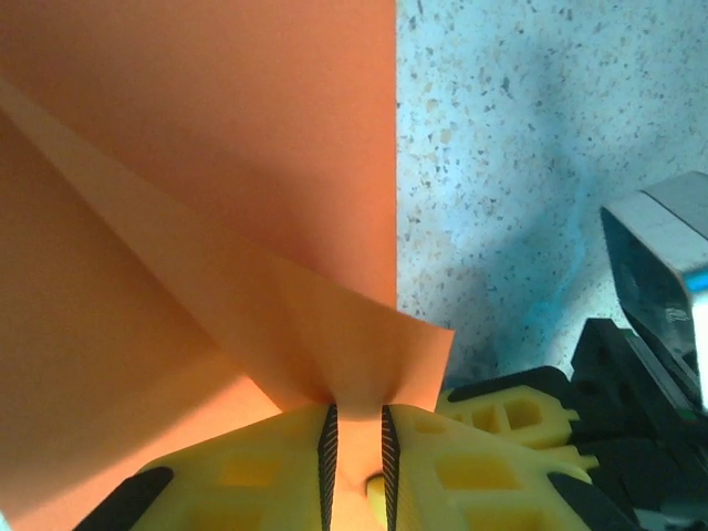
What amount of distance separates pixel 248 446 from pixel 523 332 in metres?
0.142

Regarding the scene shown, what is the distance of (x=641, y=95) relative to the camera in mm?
178

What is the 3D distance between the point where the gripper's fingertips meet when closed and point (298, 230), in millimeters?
45

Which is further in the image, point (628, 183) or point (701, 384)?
point (628, 183)

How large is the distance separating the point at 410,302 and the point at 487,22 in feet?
0.262

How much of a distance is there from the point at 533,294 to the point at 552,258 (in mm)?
17

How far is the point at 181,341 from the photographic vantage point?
8.8 cm

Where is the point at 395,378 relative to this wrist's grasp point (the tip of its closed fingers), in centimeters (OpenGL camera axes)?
(0.9, 0.7, -0.9)

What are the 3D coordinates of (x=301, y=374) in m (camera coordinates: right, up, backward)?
(-0.011, -0.024, -0.093)

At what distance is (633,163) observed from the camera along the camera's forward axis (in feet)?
0.635

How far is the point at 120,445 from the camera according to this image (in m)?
0.088

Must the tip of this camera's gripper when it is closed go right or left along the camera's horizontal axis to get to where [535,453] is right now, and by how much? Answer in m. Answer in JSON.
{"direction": "right", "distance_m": 0.028}

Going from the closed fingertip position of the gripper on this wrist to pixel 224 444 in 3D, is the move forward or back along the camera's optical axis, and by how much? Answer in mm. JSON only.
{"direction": "back", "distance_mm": 23}

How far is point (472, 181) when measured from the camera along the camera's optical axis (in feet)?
0.427

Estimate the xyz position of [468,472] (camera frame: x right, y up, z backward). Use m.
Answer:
(0.019, -0.034, -0.070)

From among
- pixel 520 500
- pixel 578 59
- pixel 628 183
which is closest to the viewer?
pixel 520 500

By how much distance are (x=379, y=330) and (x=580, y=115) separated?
119mm

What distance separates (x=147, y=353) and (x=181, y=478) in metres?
0.033

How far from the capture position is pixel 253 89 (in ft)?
0.270

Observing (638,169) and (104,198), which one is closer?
(104,198)

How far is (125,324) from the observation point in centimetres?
8.1

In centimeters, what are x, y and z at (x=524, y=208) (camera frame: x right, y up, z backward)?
(6.0, 2.0, -15.2)

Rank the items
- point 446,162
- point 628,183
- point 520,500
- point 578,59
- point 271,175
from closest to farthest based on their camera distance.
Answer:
point 520,500 → point 271,175 → point 446,162 → point 578,59 → point 628,183

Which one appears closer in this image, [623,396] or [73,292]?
[73,292]

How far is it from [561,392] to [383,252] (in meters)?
0.073

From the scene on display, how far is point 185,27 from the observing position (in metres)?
0.072

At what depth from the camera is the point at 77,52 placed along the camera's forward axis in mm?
65
